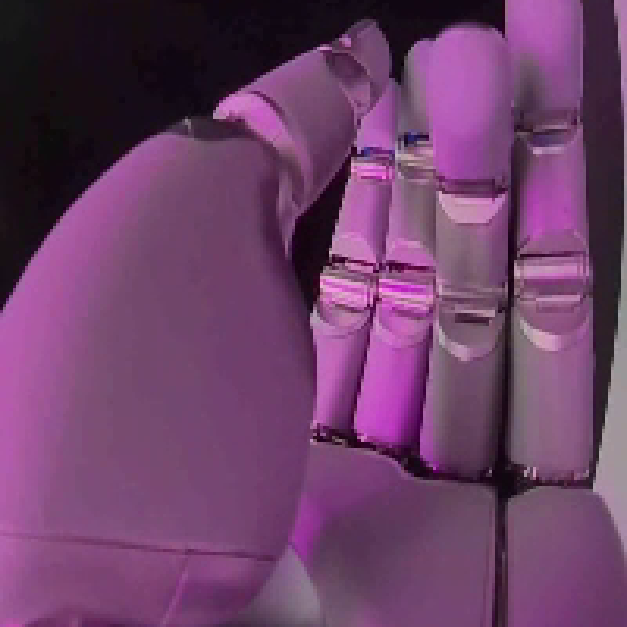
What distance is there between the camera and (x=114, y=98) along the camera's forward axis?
2.170 ft

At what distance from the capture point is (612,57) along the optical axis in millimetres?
250

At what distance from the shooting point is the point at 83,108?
66.8cm

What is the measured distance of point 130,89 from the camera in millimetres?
659

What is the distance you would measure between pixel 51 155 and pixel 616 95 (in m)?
0.84

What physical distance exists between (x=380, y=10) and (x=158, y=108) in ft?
1.32

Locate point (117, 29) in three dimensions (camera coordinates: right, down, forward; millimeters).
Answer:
(-377, -425, 672)

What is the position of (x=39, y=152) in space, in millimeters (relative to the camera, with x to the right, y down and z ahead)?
(-526, -228, 675)

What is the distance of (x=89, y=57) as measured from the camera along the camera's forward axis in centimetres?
67.6

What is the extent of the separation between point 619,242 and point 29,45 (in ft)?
3.36

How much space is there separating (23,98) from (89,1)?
8.57 inches

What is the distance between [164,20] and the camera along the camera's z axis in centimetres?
66.0

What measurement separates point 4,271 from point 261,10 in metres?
0.62

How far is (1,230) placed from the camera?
26.61 inches

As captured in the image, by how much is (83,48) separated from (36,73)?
124 mm

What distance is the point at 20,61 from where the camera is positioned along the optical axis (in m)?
0.70

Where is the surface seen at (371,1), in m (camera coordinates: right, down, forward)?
(0.105, -0.406, 0.614)

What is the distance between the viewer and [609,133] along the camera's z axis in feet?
0.84
